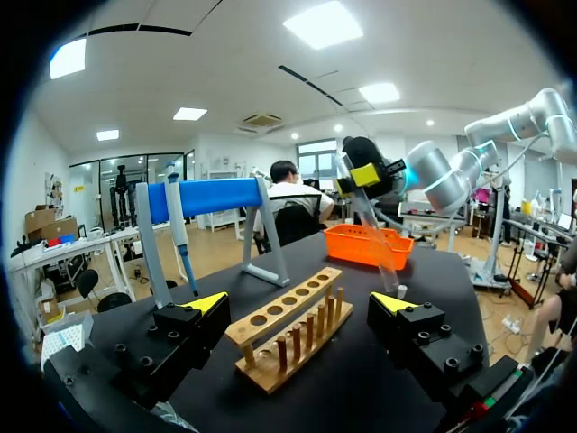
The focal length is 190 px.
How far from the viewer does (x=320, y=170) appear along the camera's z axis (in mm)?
5844

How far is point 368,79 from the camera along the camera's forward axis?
210.0 centimetres

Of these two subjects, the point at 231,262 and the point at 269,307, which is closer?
the point at 269,307

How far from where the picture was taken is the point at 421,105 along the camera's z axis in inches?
100.83

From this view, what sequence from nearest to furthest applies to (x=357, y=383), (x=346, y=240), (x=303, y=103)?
(x=357, y=383)
(x=346, y=240)
(x=303, y=103)

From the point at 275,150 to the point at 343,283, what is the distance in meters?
6.114

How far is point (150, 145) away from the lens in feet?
12.920

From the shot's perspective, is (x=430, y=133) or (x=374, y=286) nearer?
(x=374, y=286)

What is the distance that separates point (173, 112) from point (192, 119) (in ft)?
1.768

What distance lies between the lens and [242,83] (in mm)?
2193

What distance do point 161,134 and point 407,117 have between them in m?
5.834

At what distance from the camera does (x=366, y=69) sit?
182.2cm

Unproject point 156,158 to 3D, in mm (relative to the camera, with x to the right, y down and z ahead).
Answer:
(-4190, -2003, 4263)

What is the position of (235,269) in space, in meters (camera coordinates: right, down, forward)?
(-0.192, 0.133, 0.559)

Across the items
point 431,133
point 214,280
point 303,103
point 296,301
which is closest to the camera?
point 296,301

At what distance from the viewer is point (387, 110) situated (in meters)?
3.030

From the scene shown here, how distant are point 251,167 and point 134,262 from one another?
13.239 ft

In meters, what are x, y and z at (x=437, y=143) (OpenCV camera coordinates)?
(3.669, -2.160, 3.707)

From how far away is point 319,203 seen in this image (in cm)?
138.1

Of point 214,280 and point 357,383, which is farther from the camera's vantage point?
point 214,280

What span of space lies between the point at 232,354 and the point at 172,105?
148.34 inches

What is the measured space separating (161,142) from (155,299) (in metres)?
5.754

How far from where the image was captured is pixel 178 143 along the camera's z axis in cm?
458.6
